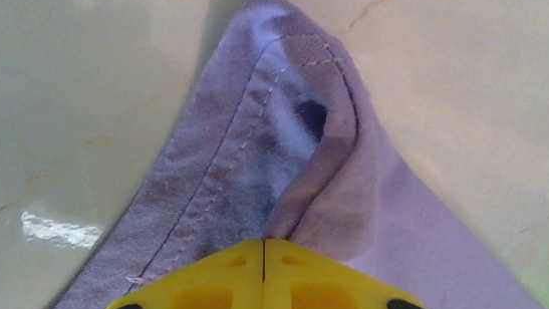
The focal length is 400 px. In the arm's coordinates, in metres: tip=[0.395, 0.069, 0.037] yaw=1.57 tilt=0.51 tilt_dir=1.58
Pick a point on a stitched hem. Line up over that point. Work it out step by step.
Stitched hem: at (238, 145)
Spot straight below the gripper: (239, 226)
Error right in the picture: about 0.002 m
Error up in the picture: about 0.024 m
Picture right, in the arm's axes = (cos(yaw), sin(yaw)) = (cos(1.57), sin(1.57)) = (0.001, 1.000)
Picture up, in the arm's axes = (-sin(yaw), cos(yaw)) = (-1.000, 0.001)
Move = error right * picture right + error up * picture up = 0.002 * (0.001, 1.000) + 0.024 * (-1.000, 0.001) = (-0.024, 0.002) m
Target = tip + move = (0.395, 0.069) + (-0.024, 0.002) = (0.371, 0.071) m
Length of the move = sqrt((-0.024)^2 + 0.002^2) = 0.024 m
Lined up before moving (within 0.02 m)? 0.024 >= 0.02, so no
